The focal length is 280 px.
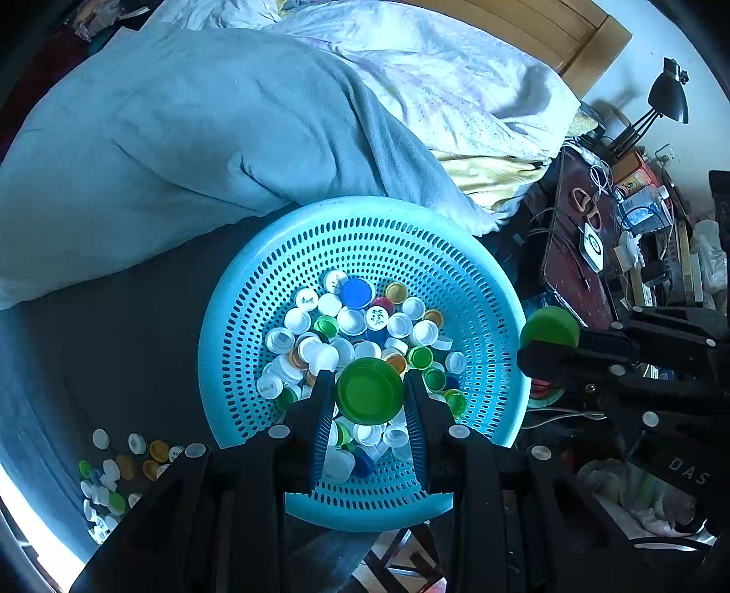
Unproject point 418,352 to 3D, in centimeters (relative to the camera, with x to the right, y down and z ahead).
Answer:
(6.4, 5.1, 32.5)

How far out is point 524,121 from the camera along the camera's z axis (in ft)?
1.200

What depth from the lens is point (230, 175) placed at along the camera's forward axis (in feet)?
0.899

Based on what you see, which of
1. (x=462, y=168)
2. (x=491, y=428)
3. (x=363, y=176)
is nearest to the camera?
(x=491, y=428)

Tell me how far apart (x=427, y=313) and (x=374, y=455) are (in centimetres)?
18.1

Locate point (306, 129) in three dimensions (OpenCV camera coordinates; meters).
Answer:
(-0.073, -0.226, 0.297)

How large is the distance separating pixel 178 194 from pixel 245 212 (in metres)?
0.104

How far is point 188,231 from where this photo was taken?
1.049 ft

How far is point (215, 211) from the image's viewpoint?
0.310 m

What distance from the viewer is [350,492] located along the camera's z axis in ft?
0.801

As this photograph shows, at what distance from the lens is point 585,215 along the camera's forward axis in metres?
0.409

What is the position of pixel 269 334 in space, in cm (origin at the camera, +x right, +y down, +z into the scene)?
(-10.6, 2.9, 30.2)

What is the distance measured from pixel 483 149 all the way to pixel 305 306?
362 mm

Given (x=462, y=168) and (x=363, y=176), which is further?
(x=462, y=168)

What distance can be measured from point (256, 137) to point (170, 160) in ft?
0.404

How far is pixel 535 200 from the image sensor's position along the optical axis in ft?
1.576

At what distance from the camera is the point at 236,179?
280 mm

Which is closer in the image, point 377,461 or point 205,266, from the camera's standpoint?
point 377,461

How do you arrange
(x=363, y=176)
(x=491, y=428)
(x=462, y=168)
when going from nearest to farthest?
(x=491, y=428)
(x=363, y=176)
(x=462, y=168)

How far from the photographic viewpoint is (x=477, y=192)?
0.404 metres

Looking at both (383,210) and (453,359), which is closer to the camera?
(383,210)

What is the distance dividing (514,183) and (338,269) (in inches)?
14.48

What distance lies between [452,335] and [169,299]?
0.387 meters
